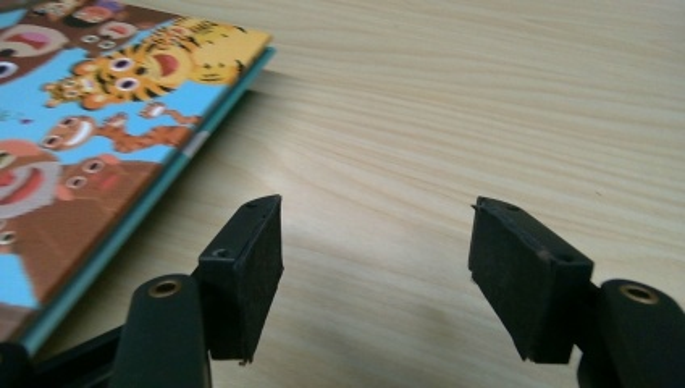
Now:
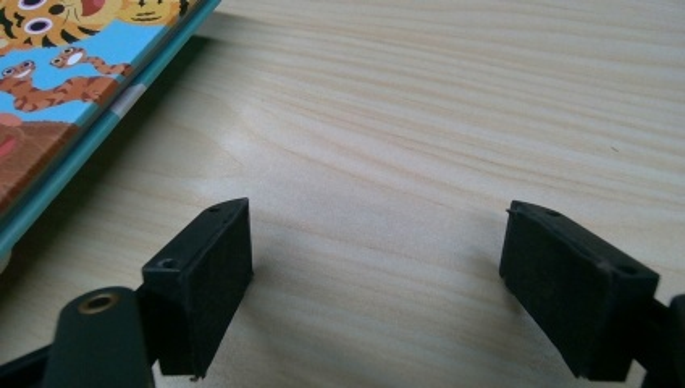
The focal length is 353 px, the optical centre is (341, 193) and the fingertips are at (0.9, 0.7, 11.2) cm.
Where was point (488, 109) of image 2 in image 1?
[490, 156]
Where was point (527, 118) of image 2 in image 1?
[523, 165]
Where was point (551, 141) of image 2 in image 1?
[544, 185]
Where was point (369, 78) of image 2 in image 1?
[388, 128]
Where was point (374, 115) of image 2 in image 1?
[392, 160]
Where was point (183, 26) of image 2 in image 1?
[238, 83]
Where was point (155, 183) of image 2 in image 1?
[208, 212]
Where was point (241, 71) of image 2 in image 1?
[280, 120]
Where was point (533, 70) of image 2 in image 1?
[528, 124]
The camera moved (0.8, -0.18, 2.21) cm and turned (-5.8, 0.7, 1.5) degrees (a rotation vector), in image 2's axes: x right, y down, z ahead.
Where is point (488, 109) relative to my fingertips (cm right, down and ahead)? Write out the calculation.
Match in image 1: (490, 156)
Lens distortion: small
Without the rotation = (490, 156) rotated by (5.8, -0.7, -1.5) degrees = (486, 116)
Parallax in y = 116 - 109 = 7 px, too small to triangulate
Depth by eye ~ 13.6 cm
Right of the camera = (x - centre x) * depth / focal length = (488 - 341) * 13.6 / 353 = 5.7 cm
Down from the camera = (y - centre y) * depth / focal length = (109 - 193) * 13.6 / 353 = -3.2 cm
From the fingertips = (right, down, depth) - fingertips = (5.7, -3.2, 13.6) - (0.9, 0.7, 11.2) = (4.8, -3.9, 2.4) cm
Between the fingers? no
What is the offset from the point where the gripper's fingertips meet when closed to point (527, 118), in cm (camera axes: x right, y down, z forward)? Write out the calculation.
Match in image 1: (523, 165)
Lens distortion: small
Without the rotation = (523, 165) rotated by (5.8, -0.7, -1.5) degrees = (519, 124)
Parallax in x = 519 - 527 = -8 px, too small to triangulate
Depth by eye ~ 13.3 cm
Right of the camera = (x - centre x) * depth / focal length = (527 - 341) * 13.3 / 353 = 7.0 cm
Down from the camera = (y - centre y) * depth / focal length = (118 - 193) * 13.3 / 353 = -2.8 cm
From the fingertips = (right, down, depth) - fingertips = (7.0, -2.8, 13.3) - (0.9, 0.7, 11.2) = (6.1, -3.5, 2.1) cm
Between the fingers? no
